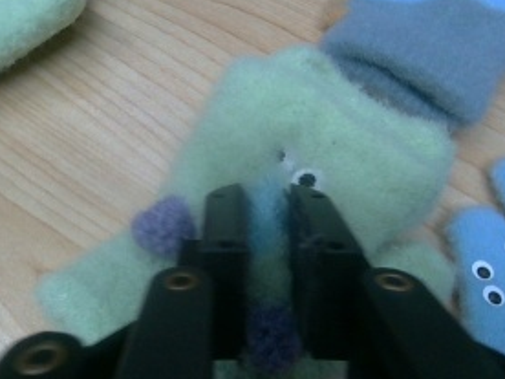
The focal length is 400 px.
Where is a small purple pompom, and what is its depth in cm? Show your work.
Location: (161, 226)
Edge pixels: (145, 247), (186, 205)
Size in the image = sqrt((186 - 145)**2 + (247 - 205)**2) = 59 px
True size ~ 1.3 cm
Depth = focal length * true size / size in the image = 400 * 1.3 / 59 = 8.8 cm
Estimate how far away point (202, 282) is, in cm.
6.9
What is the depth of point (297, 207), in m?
0.088
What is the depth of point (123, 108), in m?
0.140
